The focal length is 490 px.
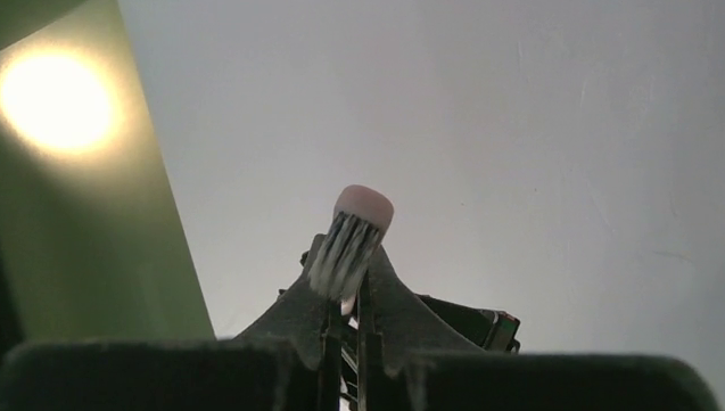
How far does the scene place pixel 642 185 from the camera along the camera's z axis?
1.936 ft

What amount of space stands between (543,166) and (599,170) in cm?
6.5

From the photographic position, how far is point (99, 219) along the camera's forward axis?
1.239 m

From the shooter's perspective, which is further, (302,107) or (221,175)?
(221,175)

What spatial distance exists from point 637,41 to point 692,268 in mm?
278

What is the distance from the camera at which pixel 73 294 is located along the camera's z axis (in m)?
1.322

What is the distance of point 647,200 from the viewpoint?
59.3cm

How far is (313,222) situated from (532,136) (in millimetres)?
337

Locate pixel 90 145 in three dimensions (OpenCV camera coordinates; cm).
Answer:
(-67.5, -15.0, 119.9)

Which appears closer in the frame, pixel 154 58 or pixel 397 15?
pixel 397 15

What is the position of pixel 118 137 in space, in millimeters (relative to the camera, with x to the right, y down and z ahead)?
(-586, -165, 1164)

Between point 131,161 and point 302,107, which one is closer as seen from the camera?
point 302,107

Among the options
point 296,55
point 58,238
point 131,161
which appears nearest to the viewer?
point 296,55

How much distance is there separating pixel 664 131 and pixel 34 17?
1351 mm

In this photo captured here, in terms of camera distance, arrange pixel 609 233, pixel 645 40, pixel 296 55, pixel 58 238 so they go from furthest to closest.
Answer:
pixel 58 238
pixel 296 55
pixel 609 233
pixel 645 40

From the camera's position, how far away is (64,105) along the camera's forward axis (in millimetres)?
1201

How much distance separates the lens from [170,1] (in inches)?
29.90

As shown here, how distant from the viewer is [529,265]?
65.5 cm

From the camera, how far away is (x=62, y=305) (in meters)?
1.346

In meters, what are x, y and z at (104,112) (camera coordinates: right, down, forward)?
(-0.622, -0.225, 1.162)

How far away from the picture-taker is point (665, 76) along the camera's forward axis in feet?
1.834

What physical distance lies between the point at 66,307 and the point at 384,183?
1103 mm

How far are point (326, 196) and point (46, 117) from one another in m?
0.928
